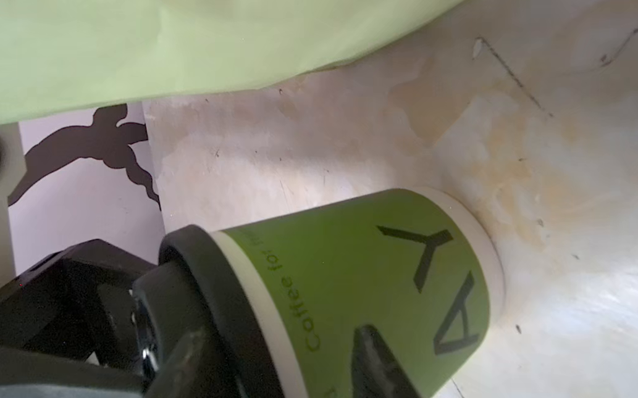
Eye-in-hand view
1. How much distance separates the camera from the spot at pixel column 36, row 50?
~6.8cm.
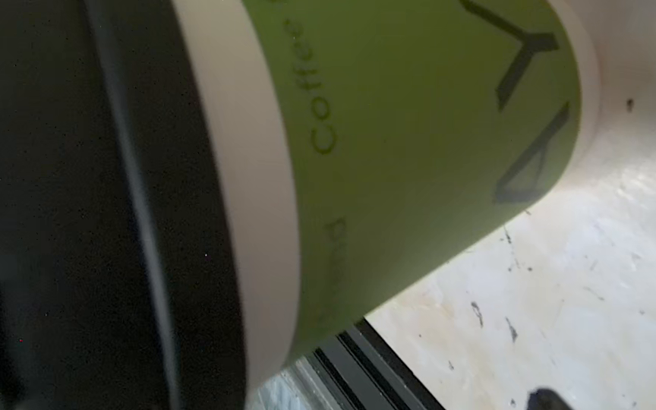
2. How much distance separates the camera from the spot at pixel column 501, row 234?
~16.4cm.
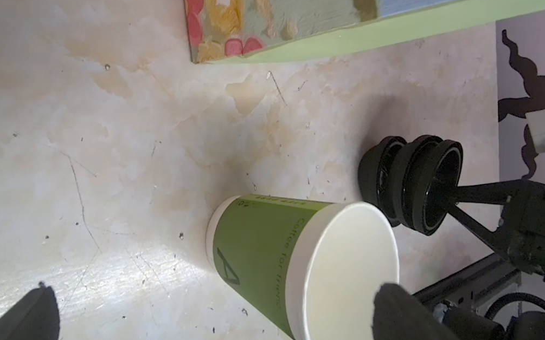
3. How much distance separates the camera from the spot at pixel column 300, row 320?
~20.2cm.
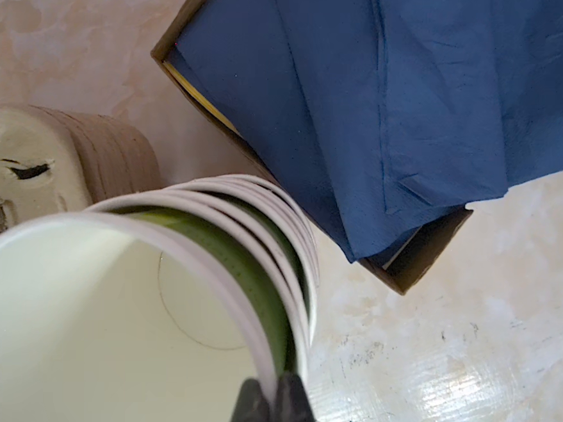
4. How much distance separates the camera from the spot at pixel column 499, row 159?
~25.8cm.
